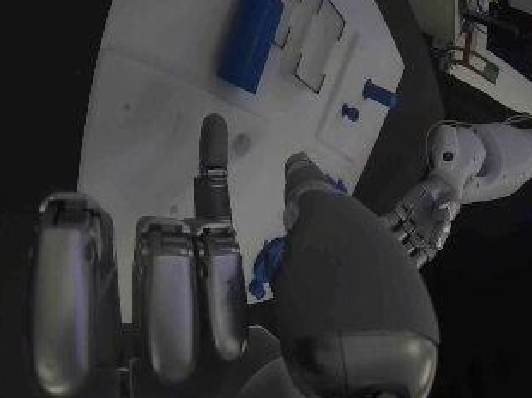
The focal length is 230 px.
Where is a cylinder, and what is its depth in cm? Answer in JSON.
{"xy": [259, 12], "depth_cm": 13.8}
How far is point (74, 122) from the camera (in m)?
0.133
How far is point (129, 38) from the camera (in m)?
0.127
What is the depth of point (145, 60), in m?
0.139
